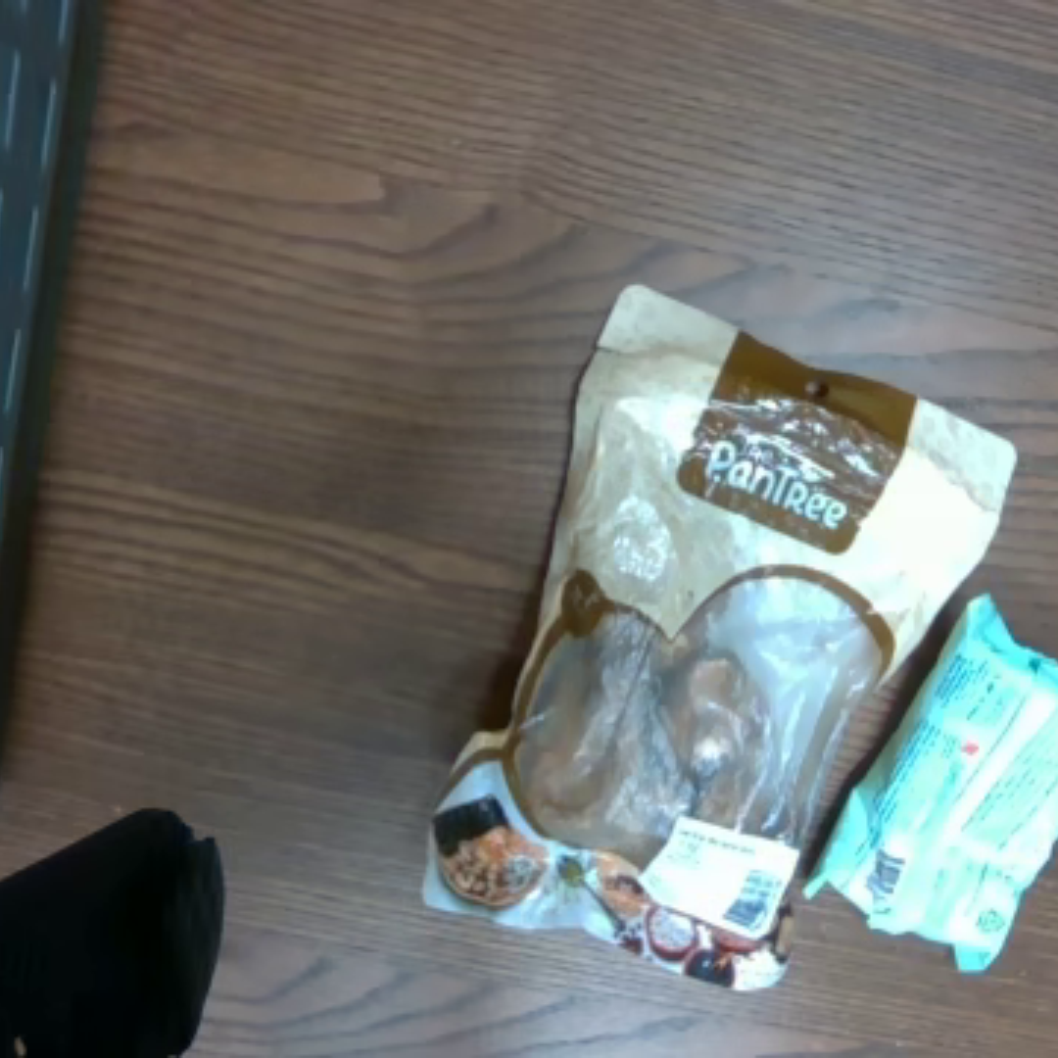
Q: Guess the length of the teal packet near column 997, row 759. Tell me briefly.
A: End to end, the teal packet near column 997, row 759 spans about 117 millimetres.
